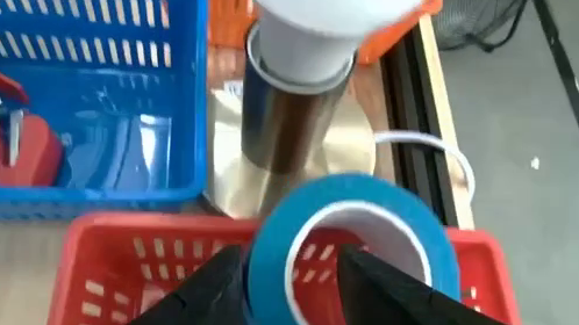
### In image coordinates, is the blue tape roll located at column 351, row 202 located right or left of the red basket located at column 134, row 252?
right

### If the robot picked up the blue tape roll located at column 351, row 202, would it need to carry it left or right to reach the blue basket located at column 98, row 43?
left

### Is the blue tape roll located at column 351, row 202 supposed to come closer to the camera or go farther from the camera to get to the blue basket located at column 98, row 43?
farther

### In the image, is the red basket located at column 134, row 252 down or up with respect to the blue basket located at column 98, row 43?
down

